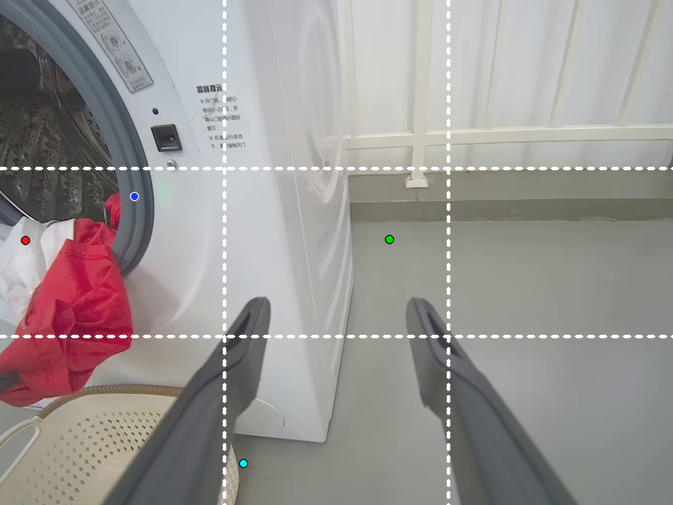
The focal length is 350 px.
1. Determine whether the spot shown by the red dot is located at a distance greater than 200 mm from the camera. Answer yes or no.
yes
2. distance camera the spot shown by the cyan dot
485 mm
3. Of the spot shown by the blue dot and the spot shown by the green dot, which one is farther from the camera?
the spot shown by the green dot
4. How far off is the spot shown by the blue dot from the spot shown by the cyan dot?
400 mm
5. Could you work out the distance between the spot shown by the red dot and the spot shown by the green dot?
769 mm
